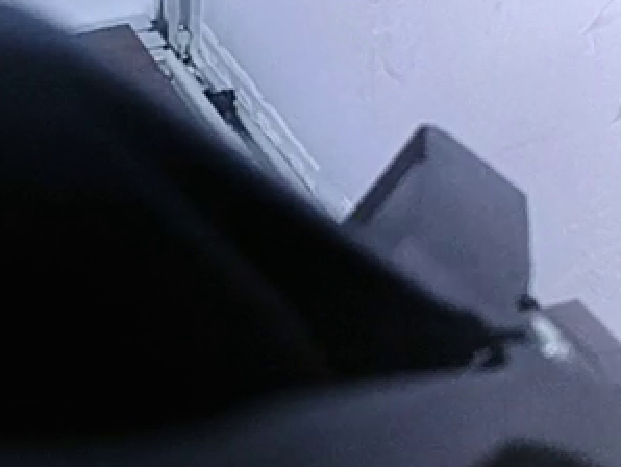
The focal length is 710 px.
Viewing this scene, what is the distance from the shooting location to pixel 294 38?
443 mm

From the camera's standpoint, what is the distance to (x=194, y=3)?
0.544 metres

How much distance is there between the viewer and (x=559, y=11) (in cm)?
26.3

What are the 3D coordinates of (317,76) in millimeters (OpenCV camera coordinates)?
(5, -97, 432)

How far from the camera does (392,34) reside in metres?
0.358

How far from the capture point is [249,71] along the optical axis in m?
0.513

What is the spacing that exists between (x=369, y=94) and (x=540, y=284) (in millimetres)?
146

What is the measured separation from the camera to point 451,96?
33.4 cm

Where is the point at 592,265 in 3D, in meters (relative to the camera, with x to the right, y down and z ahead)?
(0.120, 0.014, 0.285)

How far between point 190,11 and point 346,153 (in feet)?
0.700

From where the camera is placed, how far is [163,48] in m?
0.523

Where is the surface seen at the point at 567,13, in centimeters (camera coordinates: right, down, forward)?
(10.4, -8.5, 25.9)

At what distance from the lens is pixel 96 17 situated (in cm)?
53.3

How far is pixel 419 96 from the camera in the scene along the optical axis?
1.163ft
